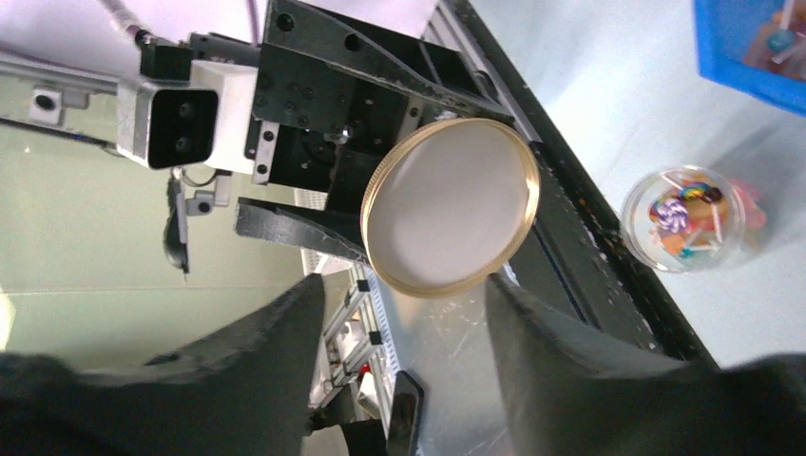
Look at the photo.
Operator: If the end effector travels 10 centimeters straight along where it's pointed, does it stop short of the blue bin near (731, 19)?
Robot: Yes.
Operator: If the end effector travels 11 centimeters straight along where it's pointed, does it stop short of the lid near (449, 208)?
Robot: No.
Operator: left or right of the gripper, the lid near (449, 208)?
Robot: right
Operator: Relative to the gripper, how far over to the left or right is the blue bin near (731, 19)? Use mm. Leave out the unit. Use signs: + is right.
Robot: 217
